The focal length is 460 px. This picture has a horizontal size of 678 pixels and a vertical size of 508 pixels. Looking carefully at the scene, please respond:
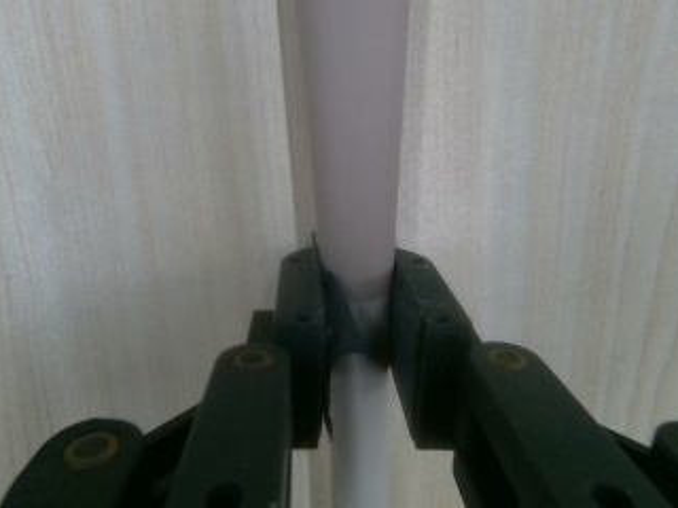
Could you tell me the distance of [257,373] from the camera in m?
0.066

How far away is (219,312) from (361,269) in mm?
47

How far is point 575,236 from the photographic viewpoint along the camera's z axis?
0.123 metres

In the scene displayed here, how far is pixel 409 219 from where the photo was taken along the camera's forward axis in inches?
4.57

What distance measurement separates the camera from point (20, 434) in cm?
11.7

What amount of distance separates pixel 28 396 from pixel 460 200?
0.122 metres

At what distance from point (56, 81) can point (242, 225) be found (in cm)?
5.2

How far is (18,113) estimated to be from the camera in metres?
0.098

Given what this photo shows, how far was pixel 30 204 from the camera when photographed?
103 mm

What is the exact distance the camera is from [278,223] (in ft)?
0.368

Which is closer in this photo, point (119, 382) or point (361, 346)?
point (361, 346)

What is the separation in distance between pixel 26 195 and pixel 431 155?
0.096m

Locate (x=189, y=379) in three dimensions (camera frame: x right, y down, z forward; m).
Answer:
(-0.039, 0.033, 0.119)

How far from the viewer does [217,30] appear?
0.100 metres

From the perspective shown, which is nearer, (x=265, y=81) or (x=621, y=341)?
(x=265, y=81)

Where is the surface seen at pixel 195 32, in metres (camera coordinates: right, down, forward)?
(-0.032, -0.049, 0.099)
